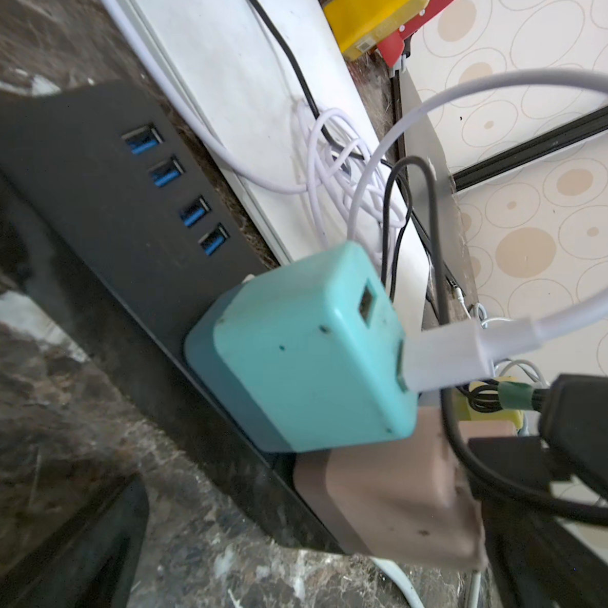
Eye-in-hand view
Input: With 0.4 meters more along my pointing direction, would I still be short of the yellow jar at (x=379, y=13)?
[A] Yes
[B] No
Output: [B]
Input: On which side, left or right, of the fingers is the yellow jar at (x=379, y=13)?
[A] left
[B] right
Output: [B]
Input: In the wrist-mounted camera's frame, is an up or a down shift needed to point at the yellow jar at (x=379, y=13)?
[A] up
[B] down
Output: [A]
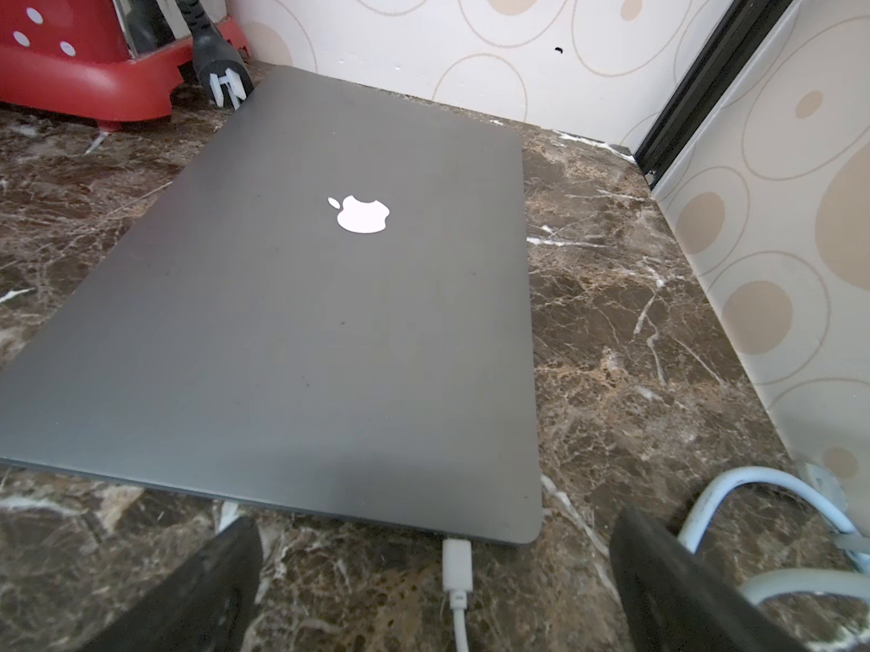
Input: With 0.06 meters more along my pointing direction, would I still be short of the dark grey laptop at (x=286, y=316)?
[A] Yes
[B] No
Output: [A]
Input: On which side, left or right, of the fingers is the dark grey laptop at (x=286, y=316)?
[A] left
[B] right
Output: [A]
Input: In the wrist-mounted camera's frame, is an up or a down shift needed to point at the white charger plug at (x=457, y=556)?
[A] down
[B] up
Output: [A]
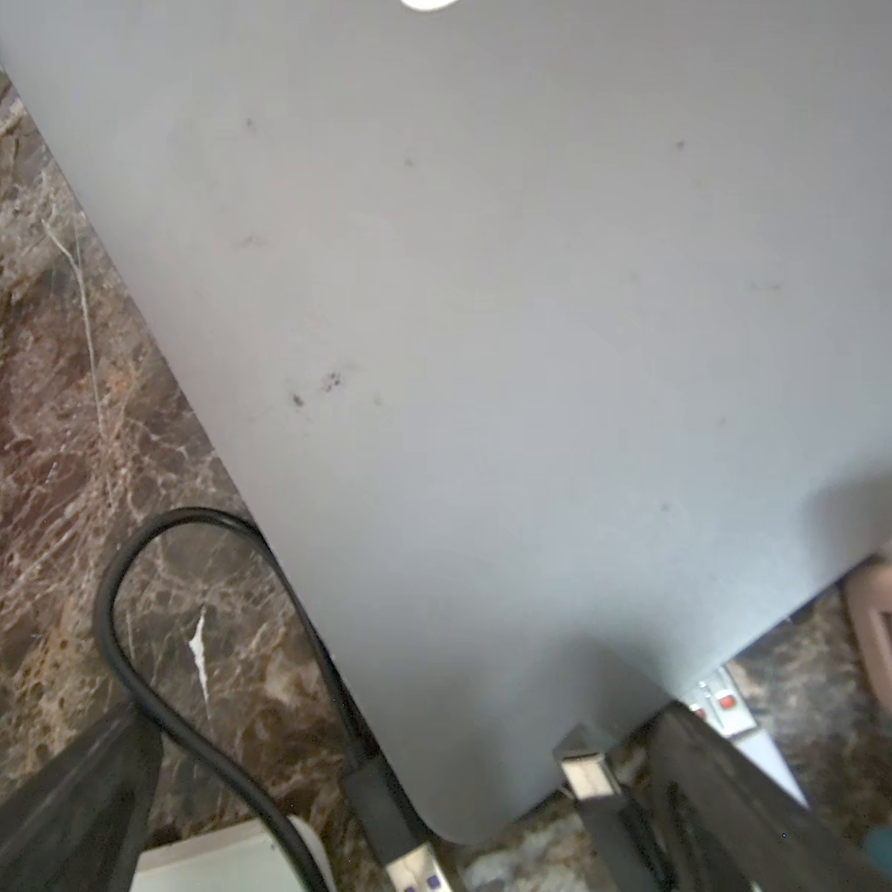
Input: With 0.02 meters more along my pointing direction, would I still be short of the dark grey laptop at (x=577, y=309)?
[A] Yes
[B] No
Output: [A]
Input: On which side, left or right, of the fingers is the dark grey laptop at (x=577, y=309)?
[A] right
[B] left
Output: [A]
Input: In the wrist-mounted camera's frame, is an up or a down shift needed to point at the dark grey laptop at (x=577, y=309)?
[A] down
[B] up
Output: [B]
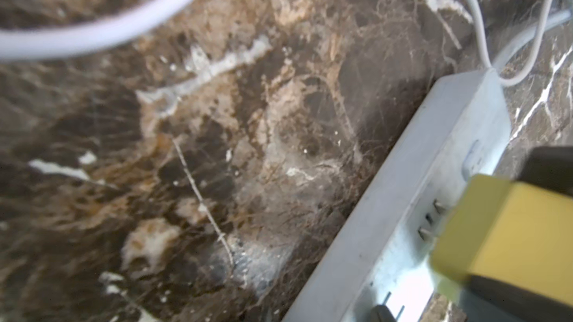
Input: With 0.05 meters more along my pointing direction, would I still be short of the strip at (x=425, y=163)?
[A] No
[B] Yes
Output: [A]
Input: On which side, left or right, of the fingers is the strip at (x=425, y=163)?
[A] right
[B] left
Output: [A]
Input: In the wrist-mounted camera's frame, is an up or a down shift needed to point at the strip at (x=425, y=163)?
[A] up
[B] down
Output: [A]
